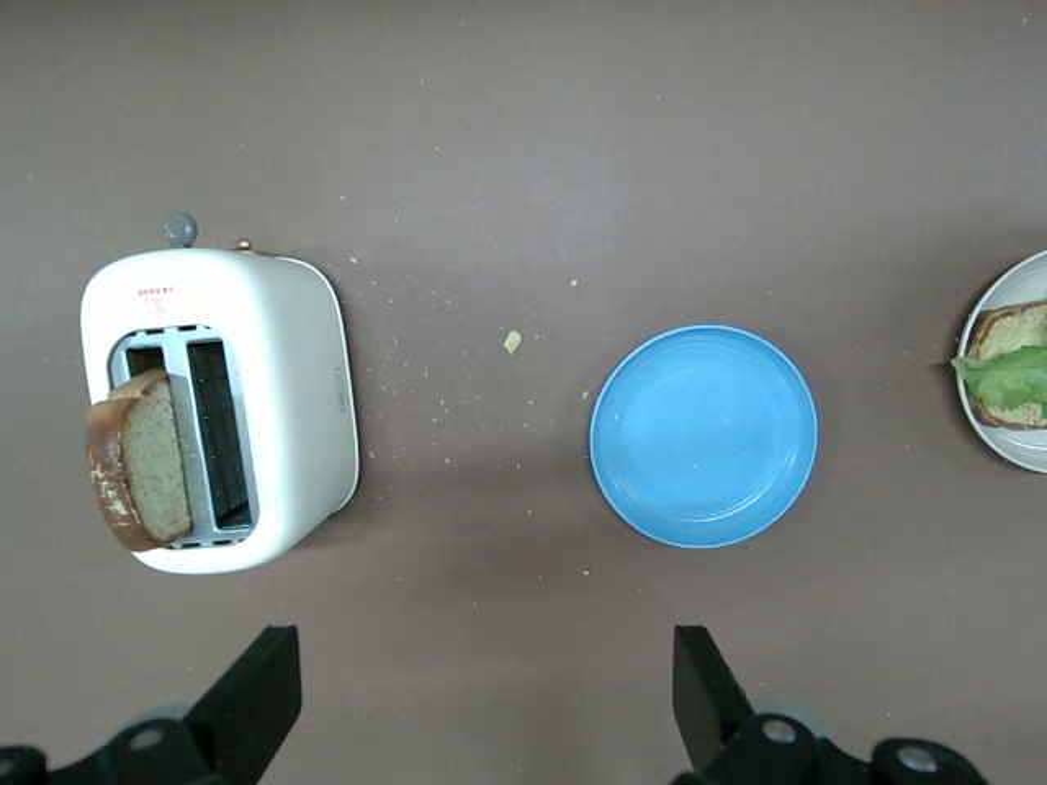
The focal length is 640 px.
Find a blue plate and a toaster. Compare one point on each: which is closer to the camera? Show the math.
Blue plate: pixel (704, 437), depth ~ 56.9 cm
Toaster: pixel (246, 331), depth ~ 41.1 cm
Compare the depths: 41.1 < 56.9
Closer to the camera: toaster
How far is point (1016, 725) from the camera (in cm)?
60.5
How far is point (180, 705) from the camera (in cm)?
62.1
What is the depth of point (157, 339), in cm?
41.4
